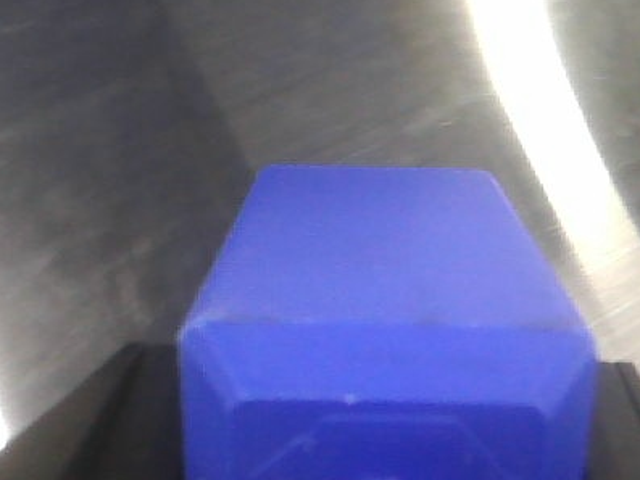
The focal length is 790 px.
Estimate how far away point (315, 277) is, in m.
0.093
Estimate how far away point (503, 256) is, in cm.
10.1
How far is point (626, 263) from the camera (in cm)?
30.1
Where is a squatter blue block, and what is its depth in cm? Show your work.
Location: (390, 363)
Edges: (184, 409), (589, 409)
Size in the image = 589 - 184 = 405 px
Real size: about 4.2 cm
Distance = focal length * real size / size in the image = 790 * 4.2 / 405 = 8.2 cm
